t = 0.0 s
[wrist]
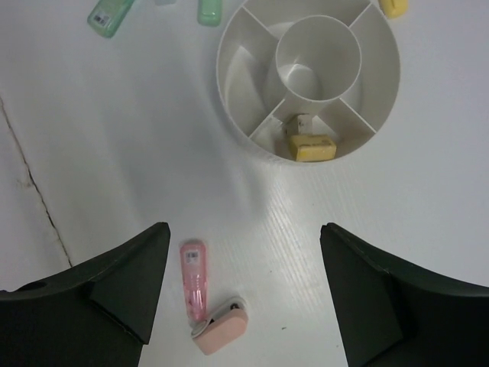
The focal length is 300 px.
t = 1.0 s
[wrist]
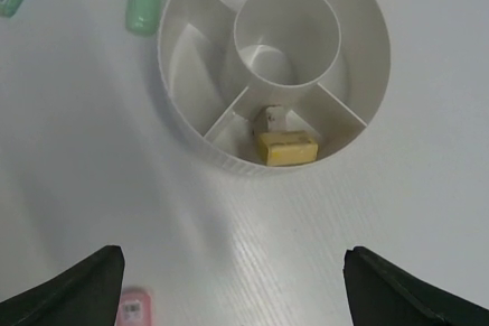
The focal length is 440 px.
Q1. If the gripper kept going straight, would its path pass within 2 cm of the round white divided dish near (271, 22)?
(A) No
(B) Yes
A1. A

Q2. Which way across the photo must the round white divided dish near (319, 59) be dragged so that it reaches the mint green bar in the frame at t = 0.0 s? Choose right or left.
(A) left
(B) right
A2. A

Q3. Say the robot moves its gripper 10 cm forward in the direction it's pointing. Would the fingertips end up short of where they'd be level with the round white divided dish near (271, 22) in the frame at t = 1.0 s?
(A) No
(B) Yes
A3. B

